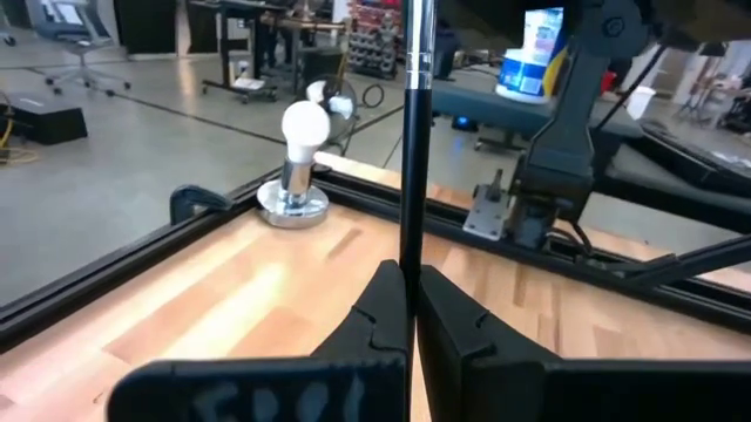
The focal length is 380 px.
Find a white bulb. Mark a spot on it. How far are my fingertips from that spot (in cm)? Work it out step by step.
Where the fingertips would meet: pixel (414, 280), depth ≈ 11.0 cm
White bulb: pixel (306, 127), depth ≈ 45.4 cm
Ahead = object depth − fingertip depth = 45.4 − 11.0 = 34.4 cm
Right of the fingertips ≈ -9.6 cm
Down from the fingertips ≈ -12.3 cm
Total distance = √(ahead² + right² + down²) = √(34.4² + (-9.6)² + (-12.3)²) = 37.8 cm
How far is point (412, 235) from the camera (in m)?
0.10
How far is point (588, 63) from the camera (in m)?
0.41
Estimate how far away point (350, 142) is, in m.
3.25
